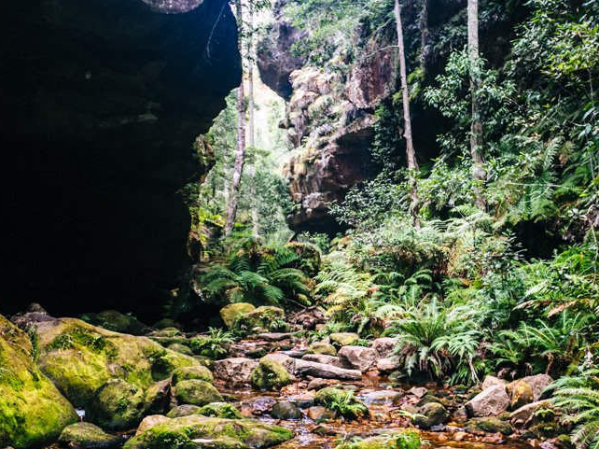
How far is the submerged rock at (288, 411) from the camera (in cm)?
568.0
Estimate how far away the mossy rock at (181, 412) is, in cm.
525.8
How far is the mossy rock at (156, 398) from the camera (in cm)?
543.8
